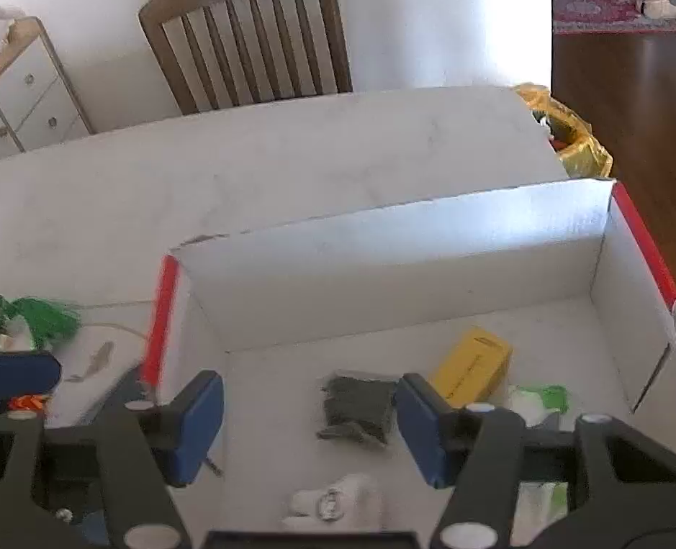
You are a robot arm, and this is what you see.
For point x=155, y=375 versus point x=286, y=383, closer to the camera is point x=155, y=375.
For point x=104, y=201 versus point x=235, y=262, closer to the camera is point x=235, y=262.
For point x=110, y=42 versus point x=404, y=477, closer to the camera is point x=404, y=477.
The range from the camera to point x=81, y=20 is 114 cm.
